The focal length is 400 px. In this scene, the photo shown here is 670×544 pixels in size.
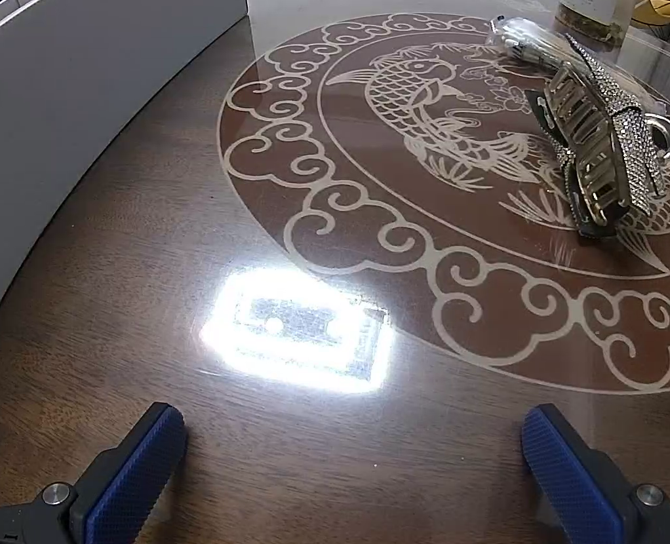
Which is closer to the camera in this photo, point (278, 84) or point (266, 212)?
point (266, 212)

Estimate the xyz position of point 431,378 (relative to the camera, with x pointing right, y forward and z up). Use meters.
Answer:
(0.033, 0.130, -0.036)

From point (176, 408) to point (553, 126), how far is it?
0.724 ft

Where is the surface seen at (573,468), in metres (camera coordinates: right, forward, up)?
(0.057, 0.076, -0.046)

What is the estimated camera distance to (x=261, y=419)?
124 mm

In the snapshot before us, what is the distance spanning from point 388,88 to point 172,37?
164 mm

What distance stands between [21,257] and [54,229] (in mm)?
25

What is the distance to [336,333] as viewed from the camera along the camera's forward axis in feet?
0.46

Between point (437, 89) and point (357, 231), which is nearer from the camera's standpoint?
point (357, 231)

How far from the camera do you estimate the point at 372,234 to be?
6.56 inches

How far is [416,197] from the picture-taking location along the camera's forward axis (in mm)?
178

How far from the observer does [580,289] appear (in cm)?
14.7

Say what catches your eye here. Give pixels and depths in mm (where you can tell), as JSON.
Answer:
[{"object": "grey curved panel", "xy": [0, 114]}, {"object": "glittery silver-and-gold hair clip", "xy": [600, 147], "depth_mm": 149}]

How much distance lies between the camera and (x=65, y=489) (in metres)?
0.07

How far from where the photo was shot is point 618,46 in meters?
0.31

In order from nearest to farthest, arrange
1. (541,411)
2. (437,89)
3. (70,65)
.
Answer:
(541,411) → (70,65) → (437,89)

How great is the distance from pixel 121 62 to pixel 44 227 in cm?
11.2

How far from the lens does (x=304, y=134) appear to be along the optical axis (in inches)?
8.21
